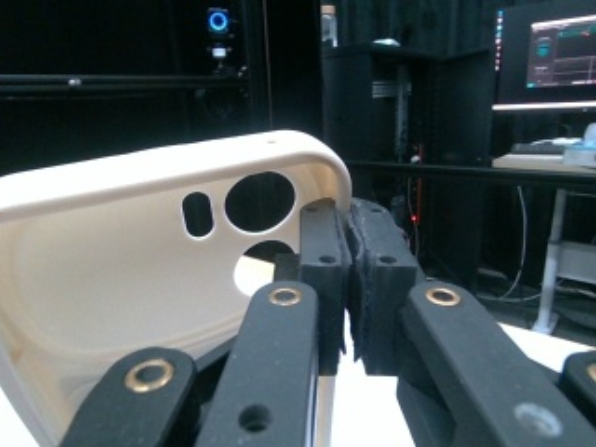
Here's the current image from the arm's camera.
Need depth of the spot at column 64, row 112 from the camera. approximately 1.19 meters
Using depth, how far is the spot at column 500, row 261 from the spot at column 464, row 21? approximately 1.19 meters
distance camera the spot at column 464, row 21 approximately 1.98 meters
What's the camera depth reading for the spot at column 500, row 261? approximately 1.82 meters
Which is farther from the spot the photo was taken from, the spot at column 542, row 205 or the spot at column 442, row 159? the spot at column 442, row 159
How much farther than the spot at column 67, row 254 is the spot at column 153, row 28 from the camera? approximately 1.35 meters
